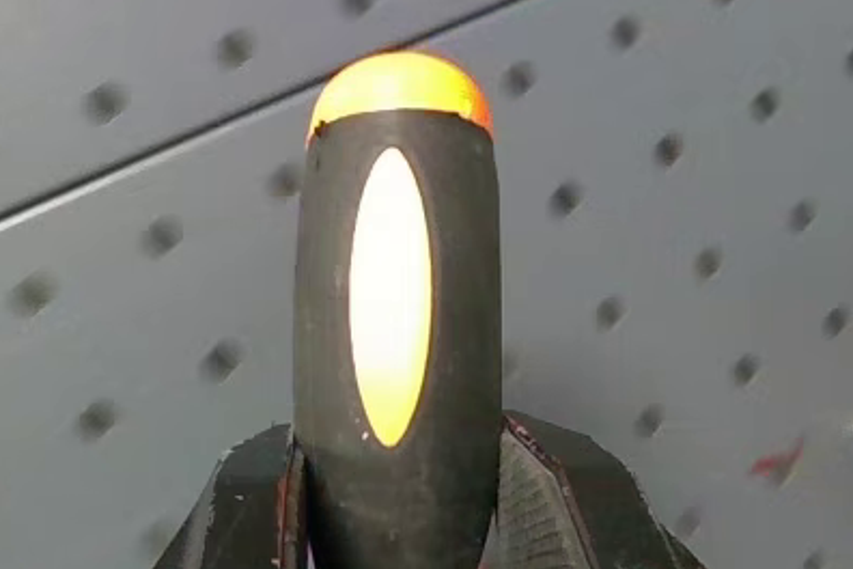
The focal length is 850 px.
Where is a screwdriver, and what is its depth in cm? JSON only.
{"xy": [399, 281], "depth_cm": 8.7}
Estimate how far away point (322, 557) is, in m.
0.090
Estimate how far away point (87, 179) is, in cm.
15.1
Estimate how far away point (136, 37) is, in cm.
15.0
